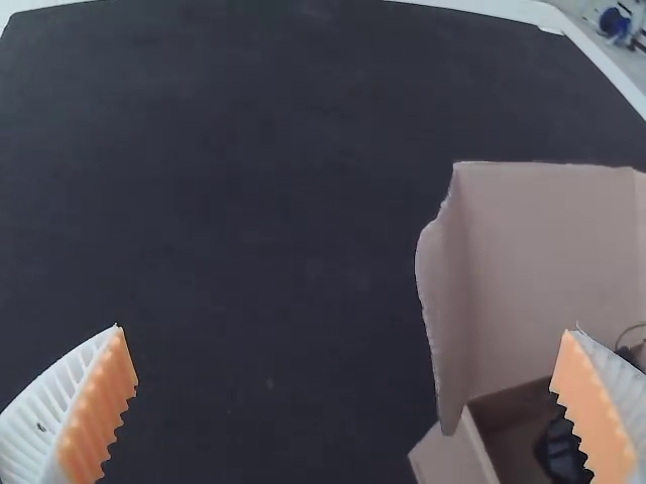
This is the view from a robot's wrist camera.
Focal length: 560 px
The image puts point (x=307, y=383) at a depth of 37.4 centimetres.
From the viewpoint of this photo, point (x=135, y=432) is 31.8 centimetres away.
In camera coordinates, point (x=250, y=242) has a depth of 44.3 centimetres.
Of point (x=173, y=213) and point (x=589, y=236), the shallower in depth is point (x=589, y=236).
